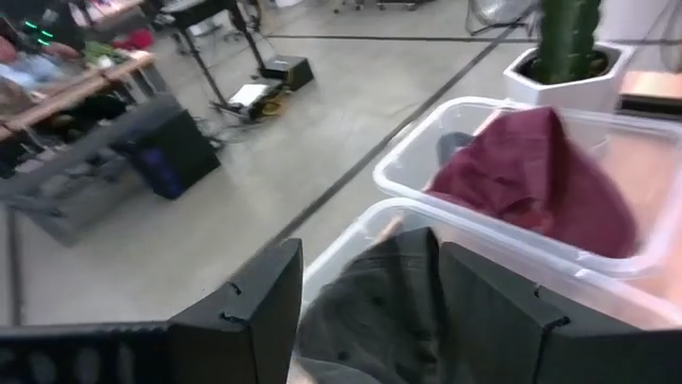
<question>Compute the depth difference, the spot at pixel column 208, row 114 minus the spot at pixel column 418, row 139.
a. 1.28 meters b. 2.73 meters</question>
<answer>b</answer>
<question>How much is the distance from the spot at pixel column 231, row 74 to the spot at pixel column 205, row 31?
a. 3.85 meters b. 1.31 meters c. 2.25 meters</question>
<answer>b</answer>
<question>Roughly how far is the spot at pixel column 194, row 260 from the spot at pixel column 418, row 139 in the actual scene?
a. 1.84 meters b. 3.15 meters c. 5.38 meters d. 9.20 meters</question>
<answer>a</answer>
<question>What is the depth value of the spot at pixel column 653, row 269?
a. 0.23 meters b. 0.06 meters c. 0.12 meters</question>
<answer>a</answer>
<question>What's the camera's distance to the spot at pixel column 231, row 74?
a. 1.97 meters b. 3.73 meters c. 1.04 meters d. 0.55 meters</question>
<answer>b</answer>
